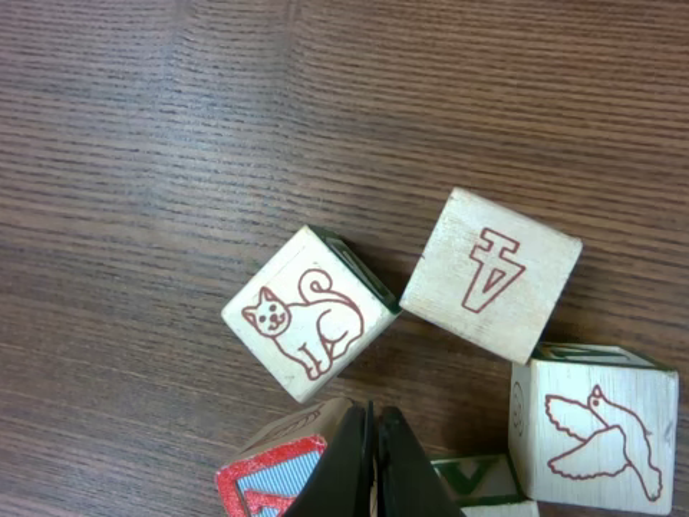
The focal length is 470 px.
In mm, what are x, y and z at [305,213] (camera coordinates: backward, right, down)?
(-139, -11, -13)

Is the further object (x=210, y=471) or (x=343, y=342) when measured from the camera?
(x=210, y=471)

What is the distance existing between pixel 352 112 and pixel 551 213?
0.064 metres

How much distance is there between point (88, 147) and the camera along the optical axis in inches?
6.10

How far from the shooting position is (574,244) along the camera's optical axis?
0.311 ft

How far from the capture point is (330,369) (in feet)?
0.348

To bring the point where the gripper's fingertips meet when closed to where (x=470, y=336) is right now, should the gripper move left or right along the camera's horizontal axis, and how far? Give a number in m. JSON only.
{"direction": "right", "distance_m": 0.021}

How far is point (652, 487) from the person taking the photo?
0.301 feet

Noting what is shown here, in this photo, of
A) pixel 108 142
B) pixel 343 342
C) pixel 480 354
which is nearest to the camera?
pixel 343 342

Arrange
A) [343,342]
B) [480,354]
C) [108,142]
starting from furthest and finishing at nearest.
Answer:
[108,142], [480,354], [343,342]

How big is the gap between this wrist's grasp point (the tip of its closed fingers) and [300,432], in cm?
2.6

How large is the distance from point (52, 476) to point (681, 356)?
194mm

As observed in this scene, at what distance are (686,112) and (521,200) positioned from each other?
0.160ft

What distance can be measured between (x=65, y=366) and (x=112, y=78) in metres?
0.094

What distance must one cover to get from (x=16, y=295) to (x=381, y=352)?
0.123 metres

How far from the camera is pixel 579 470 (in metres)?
0.095

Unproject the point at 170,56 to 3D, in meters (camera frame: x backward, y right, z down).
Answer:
(-0.149, -0.054, -0.063)

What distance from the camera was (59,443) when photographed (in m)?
0.157

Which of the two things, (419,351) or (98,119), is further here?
(98,119)

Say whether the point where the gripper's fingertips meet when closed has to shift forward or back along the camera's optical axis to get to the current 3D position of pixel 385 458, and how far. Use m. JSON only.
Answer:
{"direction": "back", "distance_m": 0.025}

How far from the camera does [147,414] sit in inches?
5.90

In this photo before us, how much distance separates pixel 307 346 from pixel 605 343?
8.0 centimetres

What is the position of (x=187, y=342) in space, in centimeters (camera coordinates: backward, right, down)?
(-14.7, -4.8, 2.6)

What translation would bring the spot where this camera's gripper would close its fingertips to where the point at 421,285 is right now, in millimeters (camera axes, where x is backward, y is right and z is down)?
(-7, 11, -29)

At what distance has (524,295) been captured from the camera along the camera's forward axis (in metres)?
0.097

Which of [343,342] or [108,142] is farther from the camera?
[108,142]

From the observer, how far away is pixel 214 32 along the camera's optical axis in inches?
5.74
